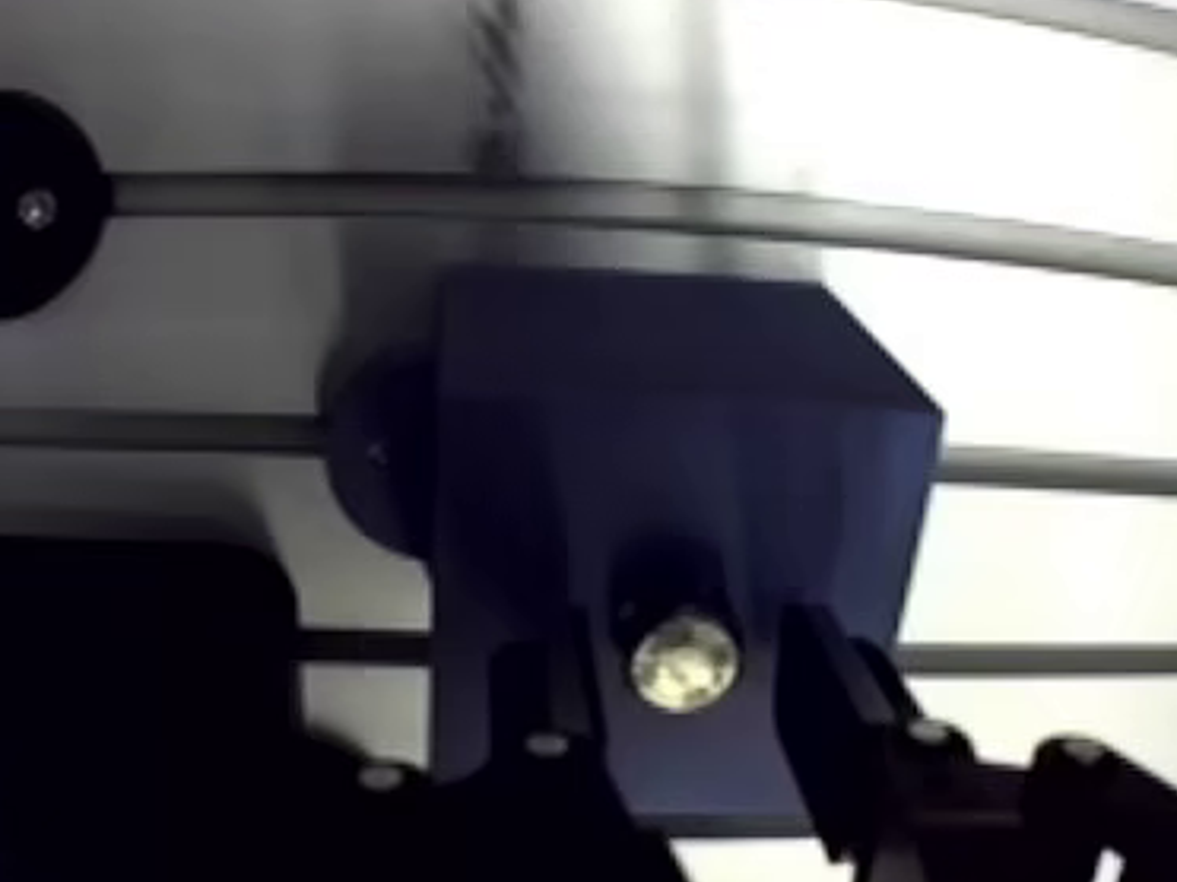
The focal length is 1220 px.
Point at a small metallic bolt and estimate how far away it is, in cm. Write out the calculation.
Pixel: (683, 661)
Edges: (648, 701), (724, 625)
Span in pixels = sqrt((724 - 648)**2 + (701 - 625)**2) = 107 px
Actual span ~ 1.6 cm
Distance = focal length * actual span / span in pixels = 1220 * 1.6 / 107 = 18.2 cm
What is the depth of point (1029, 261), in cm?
23.1
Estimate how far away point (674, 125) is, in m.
0.215
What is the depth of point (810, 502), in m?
0.173
